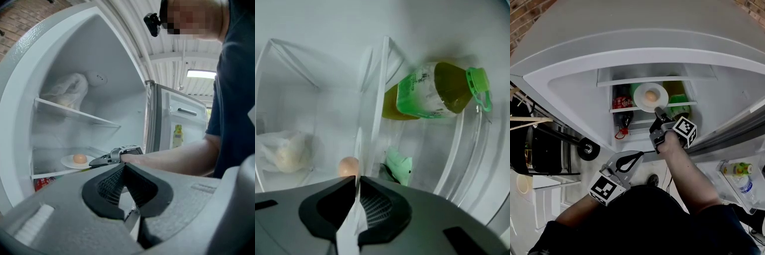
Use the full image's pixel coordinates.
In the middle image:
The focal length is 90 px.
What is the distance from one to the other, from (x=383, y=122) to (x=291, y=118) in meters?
0.426

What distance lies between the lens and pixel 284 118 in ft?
0.824

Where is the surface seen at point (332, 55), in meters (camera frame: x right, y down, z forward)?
(-0.095, -0.155, 0.137)

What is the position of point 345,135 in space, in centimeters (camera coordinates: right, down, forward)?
(-16.1, 3.4, 36.1)

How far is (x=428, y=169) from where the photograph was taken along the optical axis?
1.256ft

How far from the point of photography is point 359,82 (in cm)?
27.6

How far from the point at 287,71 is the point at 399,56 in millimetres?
299

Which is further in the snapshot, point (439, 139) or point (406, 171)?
point (439, 139)

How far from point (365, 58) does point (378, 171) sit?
423 millimetres

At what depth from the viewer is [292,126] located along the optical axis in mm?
269

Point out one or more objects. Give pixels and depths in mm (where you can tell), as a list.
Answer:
- plate [358, 153]
- egg [347, 166]
- green bottle [430, 92]: 127 mm
- plastic bag [285, 153]: 151 mm
- green packet [399, 162]: 293 mm

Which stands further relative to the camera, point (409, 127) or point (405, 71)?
point (409, 127)

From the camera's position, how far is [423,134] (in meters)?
0.445

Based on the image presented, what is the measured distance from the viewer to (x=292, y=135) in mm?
194

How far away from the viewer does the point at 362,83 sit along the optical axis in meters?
0.282

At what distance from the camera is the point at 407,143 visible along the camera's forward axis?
16.75 inches

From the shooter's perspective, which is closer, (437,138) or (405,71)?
(405,71)

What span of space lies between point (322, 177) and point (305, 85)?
1.388 ft
